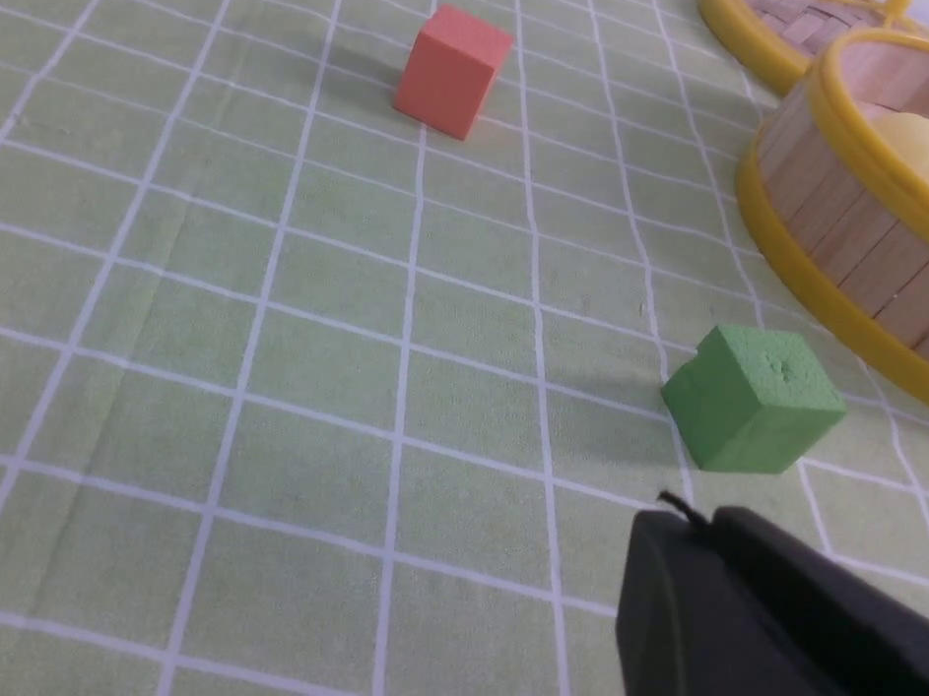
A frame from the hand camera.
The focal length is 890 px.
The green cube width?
It's about 5cm across.
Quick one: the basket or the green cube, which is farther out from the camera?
The basket is deeper.
